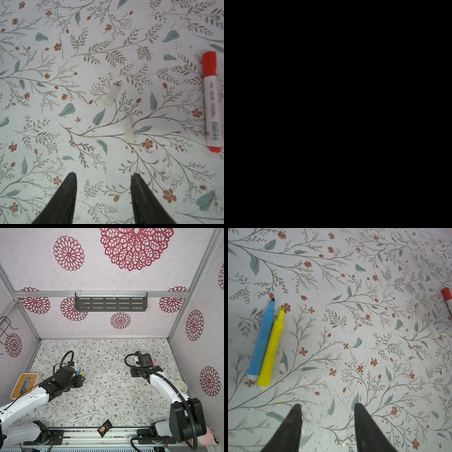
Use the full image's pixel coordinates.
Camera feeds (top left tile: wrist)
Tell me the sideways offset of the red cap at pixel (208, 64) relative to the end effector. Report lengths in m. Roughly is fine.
Right by 0.17 m
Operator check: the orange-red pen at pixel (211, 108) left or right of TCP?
Right
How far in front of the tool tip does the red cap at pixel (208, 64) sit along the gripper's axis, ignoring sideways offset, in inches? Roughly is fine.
6 in
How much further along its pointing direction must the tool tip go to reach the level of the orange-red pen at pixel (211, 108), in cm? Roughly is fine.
11 cm
